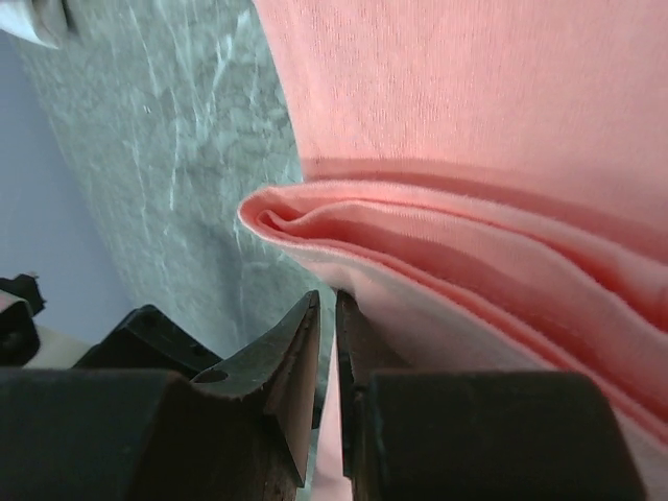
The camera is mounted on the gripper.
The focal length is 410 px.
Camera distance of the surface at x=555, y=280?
7.6 centimetres

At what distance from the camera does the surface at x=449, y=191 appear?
8.8 centimetres

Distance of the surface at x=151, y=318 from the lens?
23.3 centimetres

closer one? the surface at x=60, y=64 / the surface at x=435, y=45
The surface at x=435, y=45

